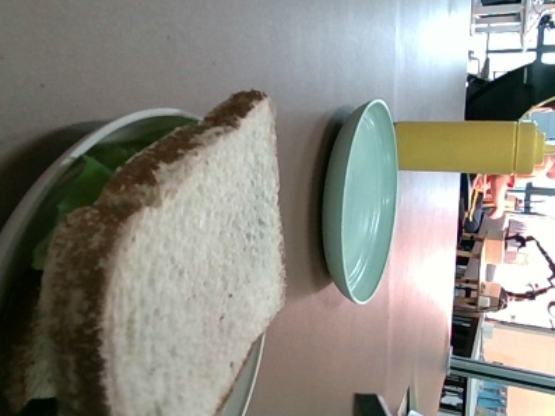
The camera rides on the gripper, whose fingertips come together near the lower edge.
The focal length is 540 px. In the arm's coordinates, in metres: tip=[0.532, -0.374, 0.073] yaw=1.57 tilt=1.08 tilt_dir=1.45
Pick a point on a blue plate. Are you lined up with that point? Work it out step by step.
Blue plate: pixel (361, 173)
Spot straight below the gripper: (178, 402)
Error right in the picture ~ 0.430 m
Error up in the picture ~ 0.012 m
Picture right, in the arm's axes = (cos(yaw), sin(yaw)) = (cos(1.57), sin(1.57)) = (0.001, 1.000)
Picture up, in the arm's axes = (-sin(yaw), cos(yaw)) = (-1.000, 0.001)
Move = error right * picture right + error up * picture up = 0.430 * (0.001, 1.000) + 0.012 * (-1.000, 0.001) = (-0.012, 0.430) m
New position = tip + move = (0.532, -0.374) + (-0.012, 0.430) = (0.520, 0.056) m
Length of the move = sqrt((-0.012)**2 + 0.430**2) = 0.430 m
Lined up (within 0.02 m)? 0.430 >= 0.02, so no
